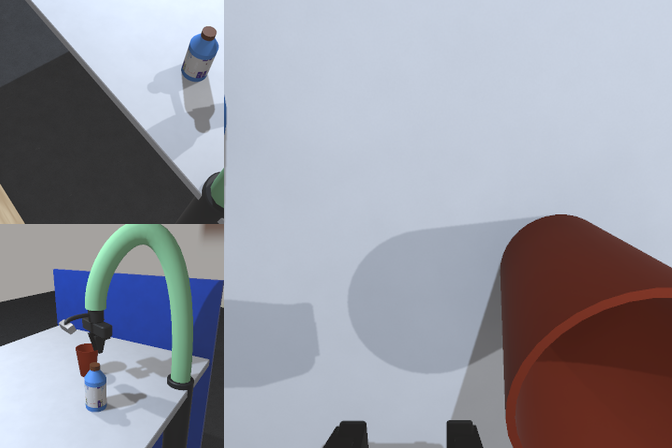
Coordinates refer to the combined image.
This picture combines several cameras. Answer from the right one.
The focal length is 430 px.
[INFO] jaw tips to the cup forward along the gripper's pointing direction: 2.6 inches
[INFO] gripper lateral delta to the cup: Right: 3.6 inches
